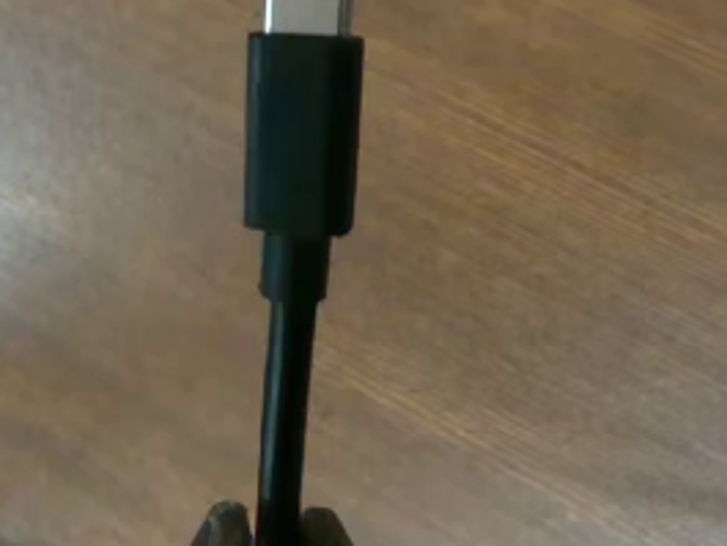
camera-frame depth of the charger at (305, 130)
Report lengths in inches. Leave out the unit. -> 3
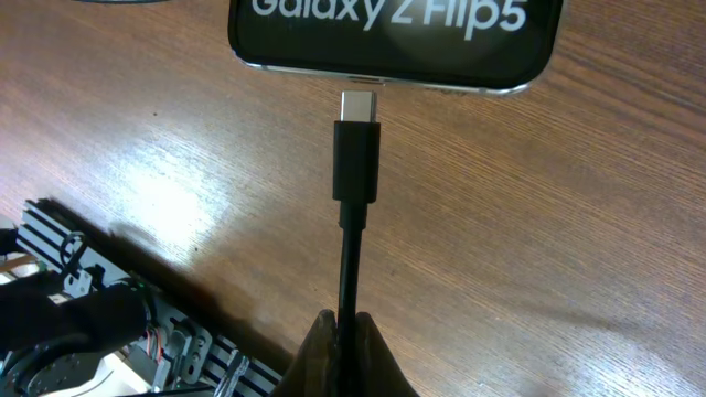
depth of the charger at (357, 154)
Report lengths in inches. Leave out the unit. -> 3
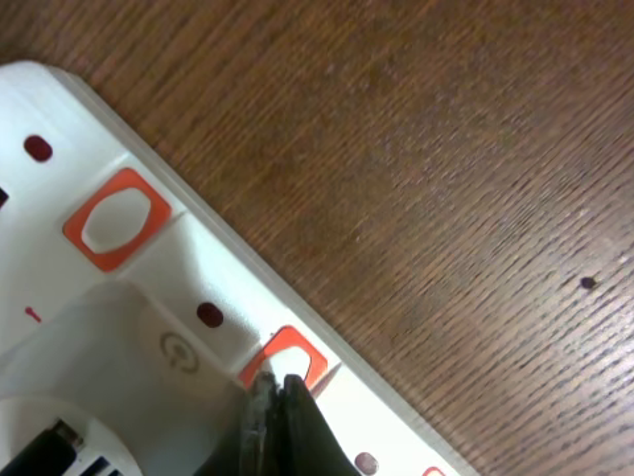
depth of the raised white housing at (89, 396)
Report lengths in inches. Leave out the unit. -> 3
